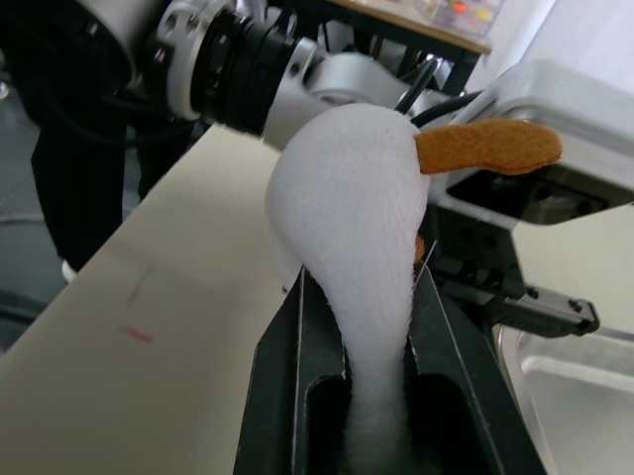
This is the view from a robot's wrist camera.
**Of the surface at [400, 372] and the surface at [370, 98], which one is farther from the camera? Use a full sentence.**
Between the surface at [400, 372] and the surface at [370, 98], the one that lies farther from the camera is the surface at [370, 98].

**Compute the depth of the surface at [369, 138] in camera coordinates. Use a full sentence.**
The camera is separated from the surface at [369, 138] by 79 mm.

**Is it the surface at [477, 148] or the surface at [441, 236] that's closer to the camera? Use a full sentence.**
Depth-wise, of the surface at [477, 148] and the surface at [441, 236], the nearer is the surface at [477, 148].

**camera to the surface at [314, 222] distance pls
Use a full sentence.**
In this image, the depth of the surface at [314, 222] is roughly 72 mm.

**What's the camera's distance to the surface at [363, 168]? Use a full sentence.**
The picture puts the surface at [363, 168] at a depth of 75 mm.

